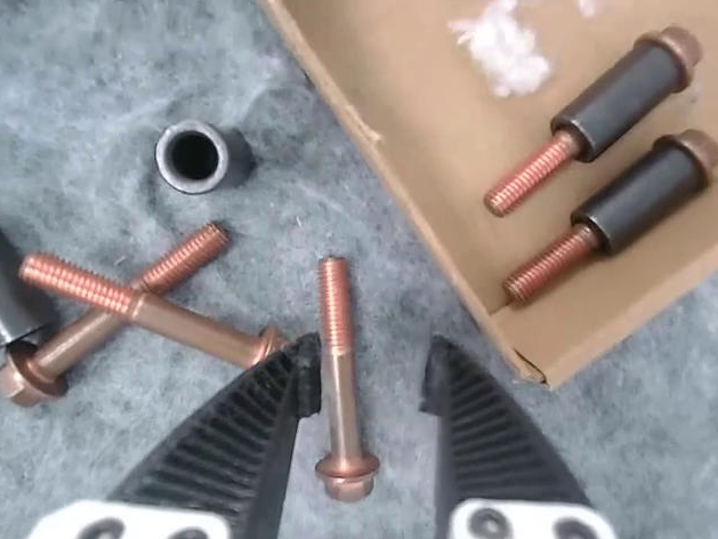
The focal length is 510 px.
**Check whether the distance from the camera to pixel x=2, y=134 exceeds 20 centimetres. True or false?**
false

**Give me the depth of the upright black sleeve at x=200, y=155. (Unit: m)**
0.142 metres.

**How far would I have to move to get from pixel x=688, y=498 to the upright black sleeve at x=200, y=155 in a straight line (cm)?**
I'd say 20.4 centimetres.

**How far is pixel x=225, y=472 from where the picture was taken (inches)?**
Somewhere near 3.4 inches.

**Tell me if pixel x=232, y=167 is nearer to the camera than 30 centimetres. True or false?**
true

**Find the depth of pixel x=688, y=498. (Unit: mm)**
Close to 184 millimetres.

